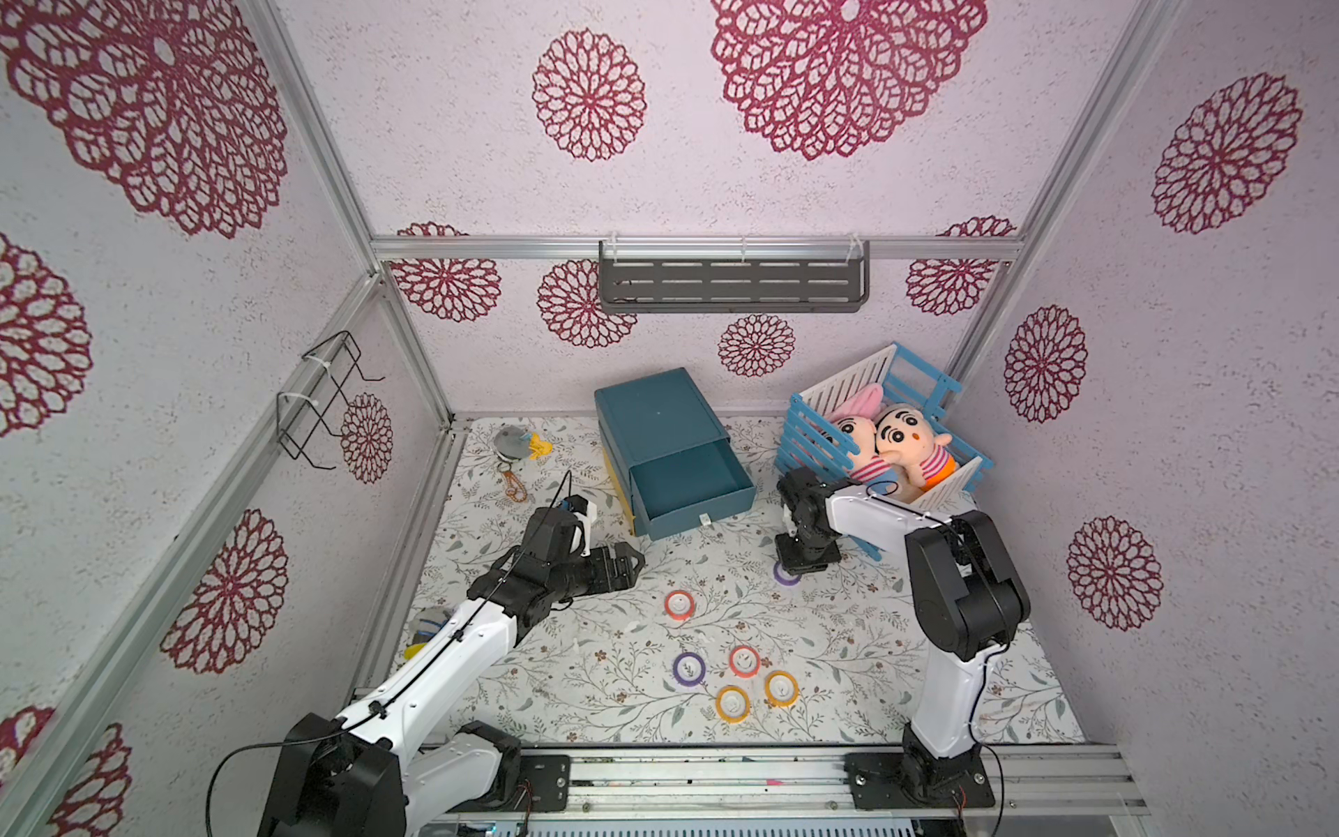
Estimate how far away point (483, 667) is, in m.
0.543
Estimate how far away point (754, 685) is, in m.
0.848
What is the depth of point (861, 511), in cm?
66.1
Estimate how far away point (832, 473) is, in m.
0.984
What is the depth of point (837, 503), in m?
0.704
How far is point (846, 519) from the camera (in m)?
0.694
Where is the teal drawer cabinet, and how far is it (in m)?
(672, 460), 0.864 m
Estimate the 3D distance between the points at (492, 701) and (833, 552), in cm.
61.5
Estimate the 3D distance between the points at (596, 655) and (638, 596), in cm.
12.6
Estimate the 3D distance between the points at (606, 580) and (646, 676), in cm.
23.0
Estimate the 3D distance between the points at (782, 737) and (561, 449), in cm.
72.5
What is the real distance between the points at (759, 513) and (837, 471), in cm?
18.5
